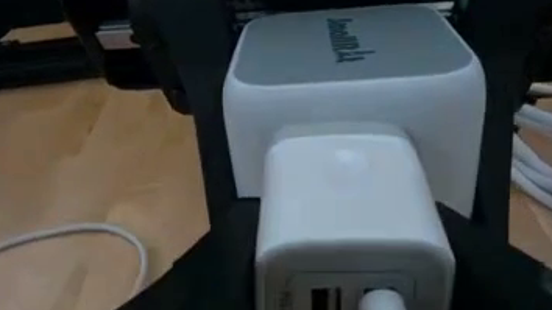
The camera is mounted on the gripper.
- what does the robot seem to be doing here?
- handling a plugged-in charger
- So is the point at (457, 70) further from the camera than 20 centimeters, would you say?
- no
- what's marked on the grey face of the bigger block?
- dark lettering
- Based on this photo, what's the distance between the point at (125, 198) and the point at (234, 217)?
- 26.9 centimeters
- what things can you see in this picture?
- two white plug-like blocks, some white cables, black gripper parts and a light wooden surface.
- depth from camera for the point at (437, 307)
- 8.2 centimeters
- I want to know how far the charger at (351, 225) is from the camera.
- 8.3 centimeters
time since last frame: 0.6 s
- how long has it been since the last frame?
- 0.6 s
